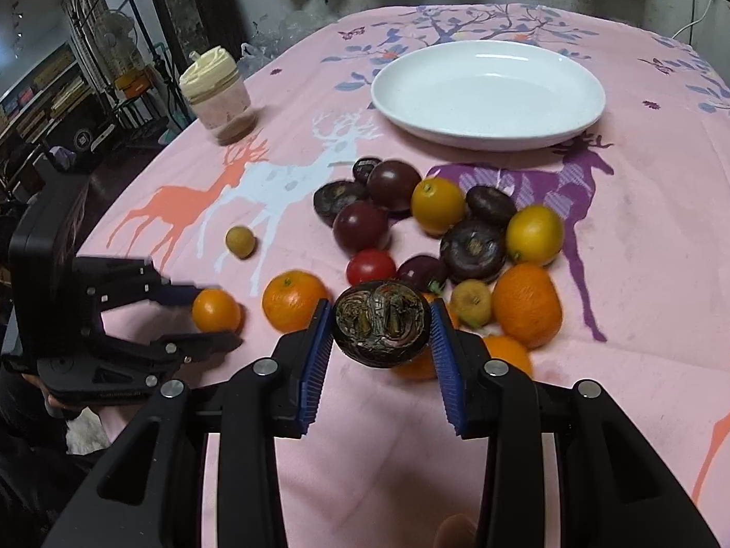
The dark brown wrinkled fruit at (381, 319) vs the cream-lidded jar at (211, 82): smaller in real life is the dark brown wrinkled fruit.
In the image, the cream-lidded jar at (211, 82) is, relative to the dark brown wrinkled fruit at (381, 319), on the left.
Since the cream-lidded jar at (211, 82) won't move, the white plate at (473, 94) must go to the left in the image to meet it.
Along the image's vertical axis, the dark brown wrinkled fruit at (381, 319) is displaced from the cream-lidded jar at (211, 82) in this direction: down.
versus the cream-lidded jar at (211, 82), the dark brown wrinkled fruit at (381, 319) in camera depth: closer
